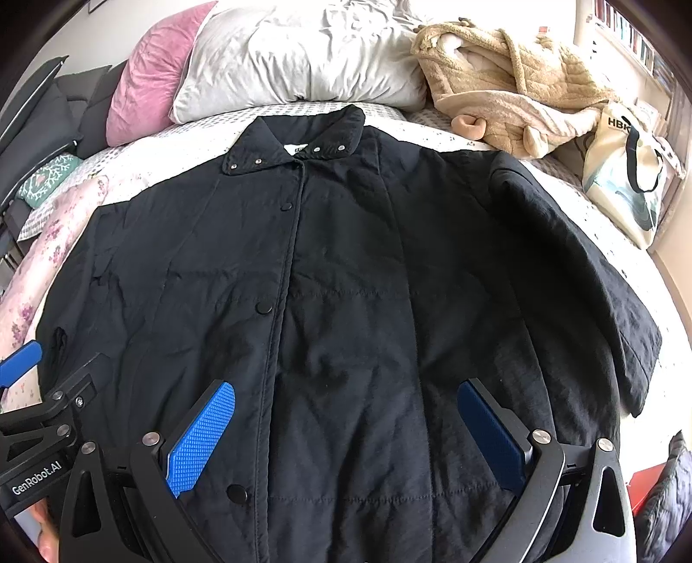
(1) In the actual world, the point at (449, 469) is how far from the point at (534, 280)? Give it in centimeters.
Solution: 19.5
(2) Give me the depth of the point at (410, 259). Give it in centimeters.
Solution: 27.7
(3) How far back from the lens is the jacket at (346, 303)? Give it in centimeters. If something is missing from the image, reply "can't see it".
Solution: 24.6
